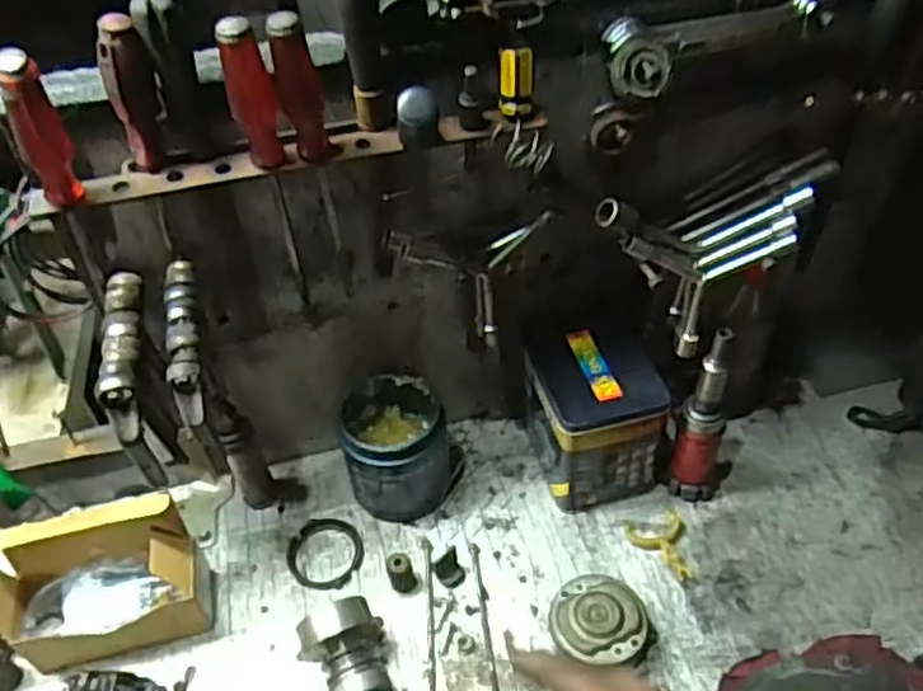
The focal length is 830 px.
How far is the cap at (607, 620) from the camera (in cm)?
63.9
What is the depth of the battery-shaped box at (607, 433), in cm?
72.3
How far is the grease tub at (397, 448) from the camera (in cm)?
72.5
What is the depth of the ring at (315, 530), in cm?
71.4
